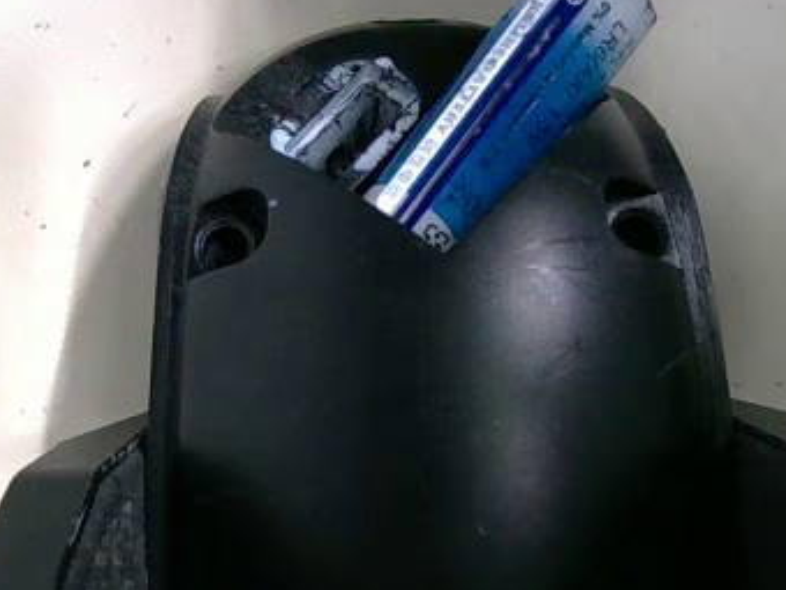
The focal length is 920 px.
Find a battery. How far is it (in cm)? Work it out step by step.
Location: (509, 93)
Edges: (470, 63), (561, 134)
Apparent span = √((561 − 470)² + (134 − 63)²) = 115 px
Actual span ≈ 1.2 cm
Distance from the camera = focal length × actual span / apparent span = 920 × 1.2 / 115 = 9.6 cm
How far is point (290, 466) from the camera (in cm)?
8.2
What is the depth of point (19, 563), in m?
0.064
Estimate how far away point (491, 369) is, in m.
0.085
